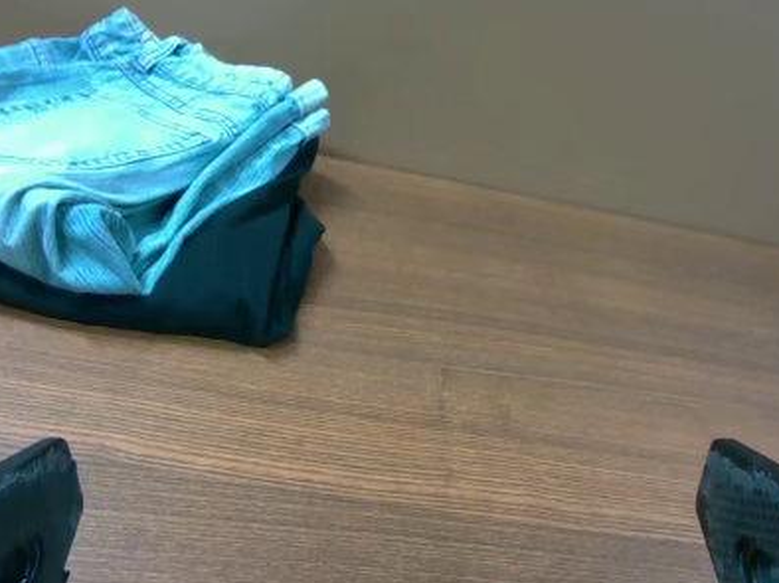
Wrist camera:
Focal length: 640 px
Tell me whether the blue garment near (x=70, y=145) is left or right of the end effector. left
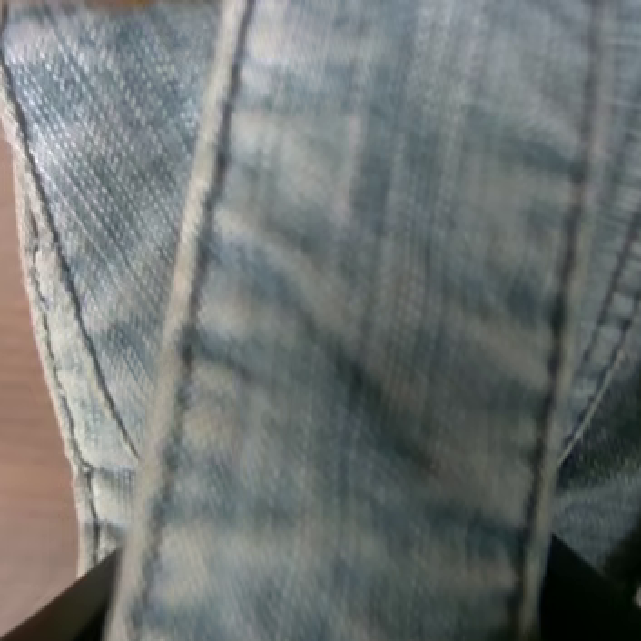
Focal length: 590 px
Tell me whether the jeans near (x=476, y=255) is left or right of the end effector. right
